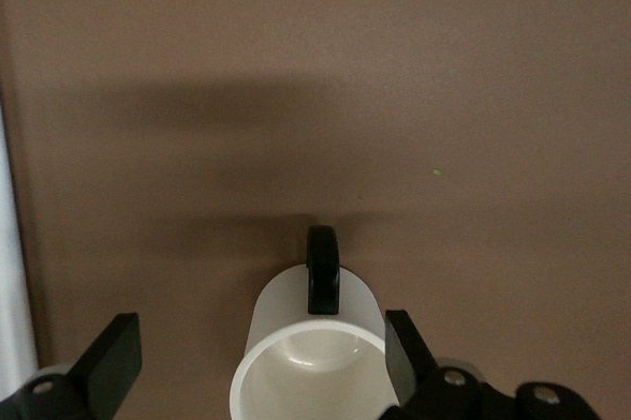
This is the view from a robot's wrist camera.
Looking at this photo, what's the depth of the white mug at column 304, row 360?
Answer: About 0.302 meters.
Operator question: how far should I jog the arm left/right and up/down to center on the white mug at column 304, row 360?
Answer: Right by 0.022 meters, down by 0.097 meters.
